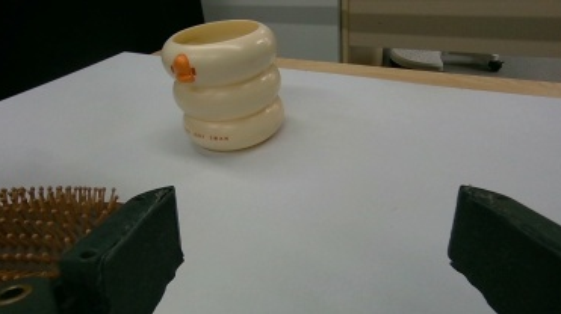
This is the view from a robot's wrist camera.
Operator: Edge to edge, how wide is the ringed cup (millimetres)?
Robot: 97
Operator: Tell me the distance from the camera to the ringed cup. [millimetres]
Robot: 268
